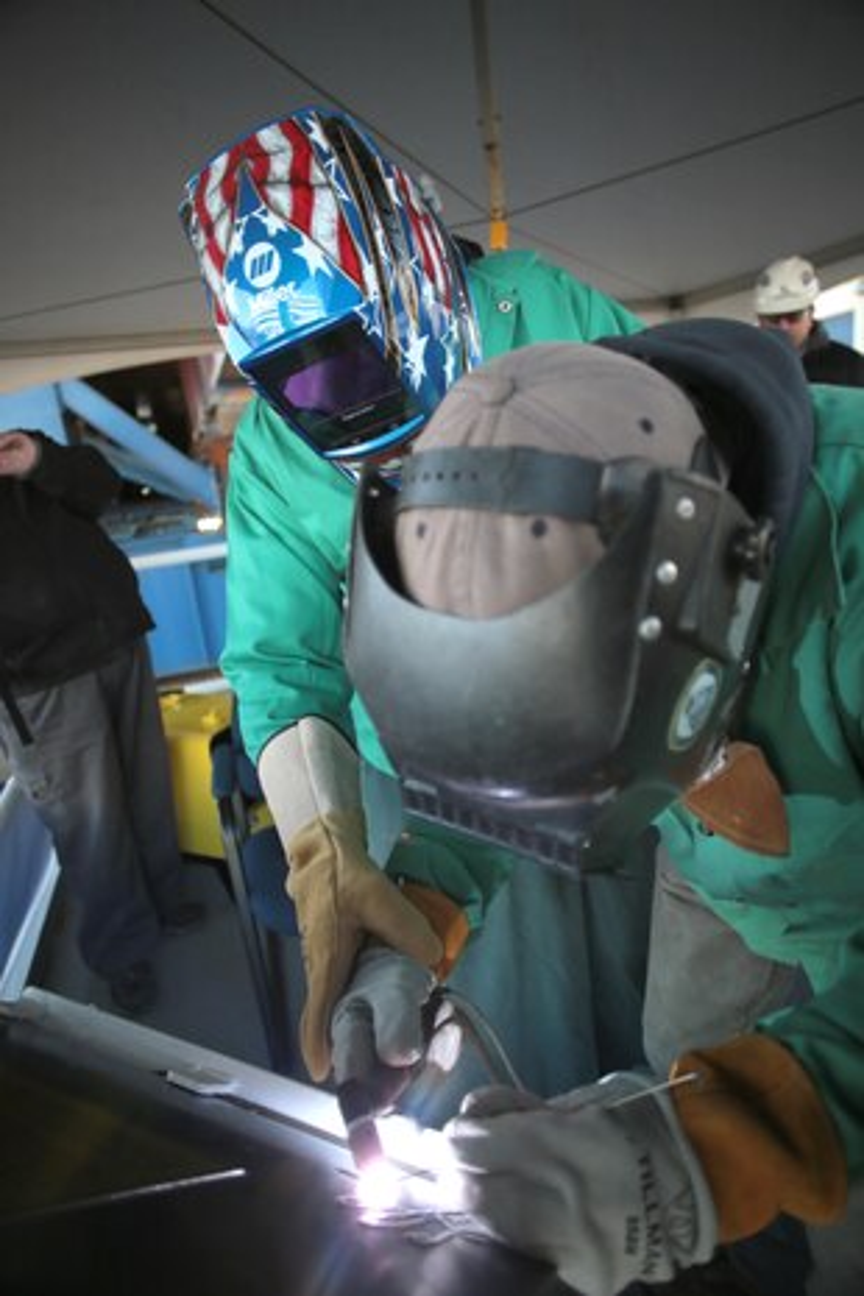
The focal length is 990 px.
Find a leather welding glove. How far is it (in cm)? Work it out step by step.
Position in the image: (335, 873)
Opposite edges: (307, 717), (327, 1074)
Span in pixels = √((327 − 307)² + (1074 − 717)²) = 358 px
Real span ≈ 32.2 cm
Distance = focal length × real span ÷ span in pixels = 990 × 32.2 ÷ 358 = 89.0 cm
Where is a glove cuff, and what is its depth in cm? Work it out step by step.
Position in the image: (759, 1135)
Opposite edges: (717, 1049), (809, 1222)
Span in pixels = √((809 − 717)² + (1222 − 1049)²) = 196 px
Real span ≈ 12.2 cm
Distance = focal length × real span ÷ span in pixels = 990 × 12.2 ÷ 196 = 61.6 cm
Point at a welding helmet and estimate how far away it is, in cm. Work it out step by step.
Position in the image: (575, 583)
Opposite edges: (452, 823), (714, 321)
Span in pixels = √((714 − 452)² + (823 − 321)²) = 566 px
Real span ≈ 32.4 cm
Distance = focal length × real span ÷ span in pixels = 990 × 32.4 ÷ 566 = 56.7 cm
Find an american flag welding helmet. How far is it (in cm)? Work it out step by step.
Position in the image: (333, 282)
Opposite edges: (257, 129), (408, 438)
Span in pixels = √((408 − 257)² + (438 − 129)²) = 344 px
Real span ≈ 33.6 cm
Distance = focal length × real span ÷ span in pixels = 990 × 33.6 ÷ 344 = 96.7 cm
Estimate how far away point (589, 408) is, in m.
0.572
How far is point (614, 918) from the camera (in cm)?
128.3
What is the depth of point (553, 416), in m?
0.571
